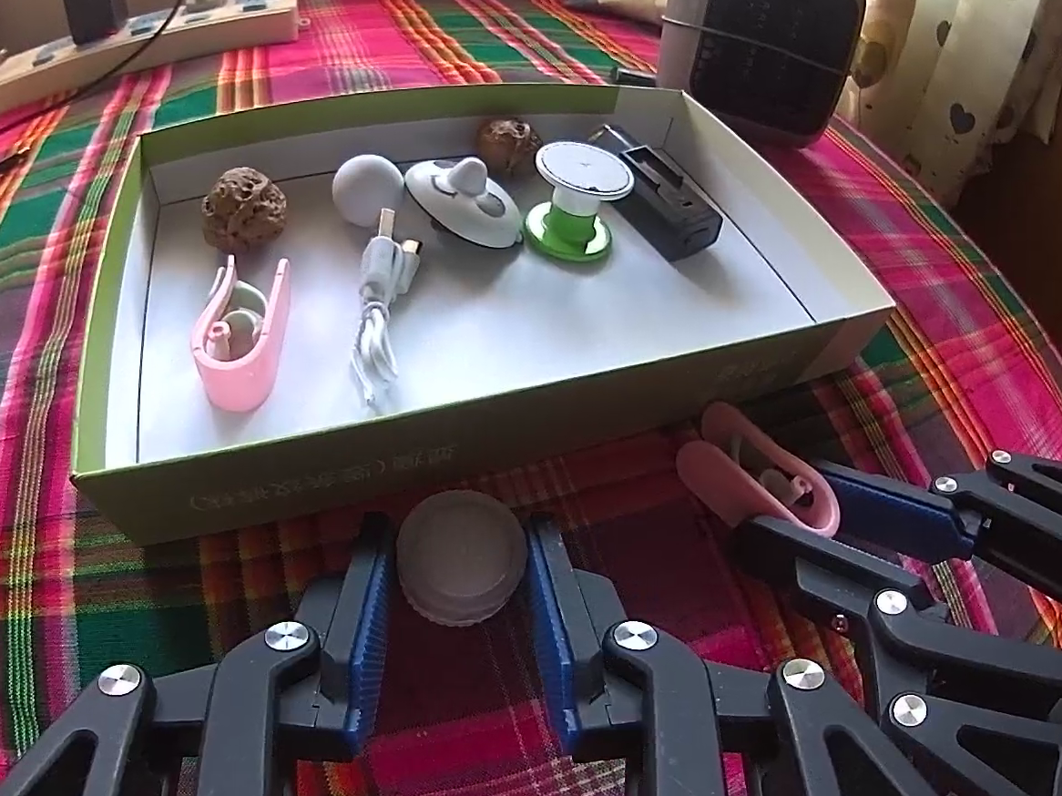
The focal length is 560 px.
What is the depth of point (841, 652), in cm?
11.5
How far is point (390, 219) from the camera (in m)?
0.168
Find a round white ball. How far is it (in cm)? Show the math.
Position in the image: (368, 184)
Endpoints: (338, 211), (395, 165)
Size in pixels = sqrt((395 - 338)**2 + (211 - 165)**2) = 73 px
Physical size ~ 2.5 cm
Depth = focal length * physical size / size in pixels = 560 * 2.5 / 73 = 19.2 cm
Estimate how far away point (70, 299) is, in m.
0.168
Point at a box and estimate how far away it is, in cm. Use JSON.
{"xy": [525, 356], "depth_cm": 16.5}
